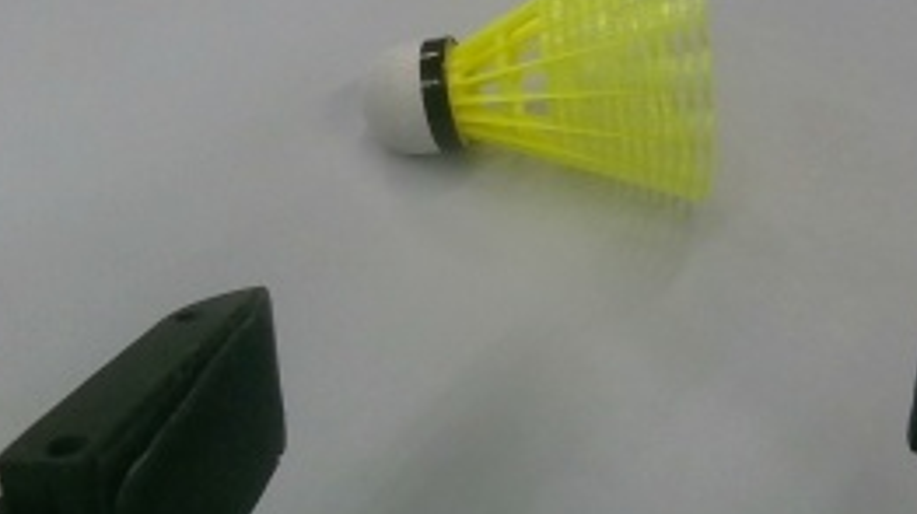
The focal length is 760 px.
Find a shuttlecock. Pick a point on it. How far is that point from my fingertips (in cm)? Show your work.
Where the fingertips would meet: at (592, 319), depth ≈ 11.2 cm
Shuttlecock: at (568, 57), depth ≈ 16.3 cm
Ahead = object depth − fingertip depth = 16.3 − 11.2 = 5.1 cm
Right of the fingertips ≈ 0.0 cm
Down from the fingertips ≈ -5.3 cm
Straight-line distance = √(ahead² + right² + down²) = √(5.1² + 0.0² + (-5.3)²) = 7.4 cm
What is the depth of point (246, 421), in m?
0.086
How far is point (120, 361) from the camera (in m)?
0.077
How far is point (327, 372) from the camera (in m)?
0.157
